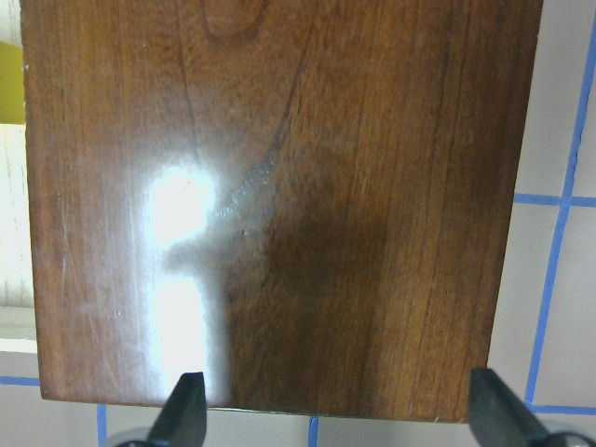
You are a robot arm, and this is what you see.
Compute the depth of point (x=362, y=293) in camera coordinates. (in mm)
It's about 241 mm away.
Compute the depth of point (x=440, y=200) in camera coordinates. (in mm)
It's about 230 mm away.
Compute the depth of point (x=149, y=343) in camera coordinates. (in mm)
It's about 247 mm away.
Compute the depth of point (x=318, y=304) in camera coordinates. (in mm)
It's about 242 mm away.
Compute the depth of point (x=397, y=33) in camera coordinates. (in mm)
It's about 215 mm away.
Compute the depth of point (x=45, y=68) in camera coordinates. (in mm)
It's about 217 mm away.
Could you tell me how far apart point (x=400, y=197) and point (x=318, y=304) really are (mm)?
Straight line: 74 mm.
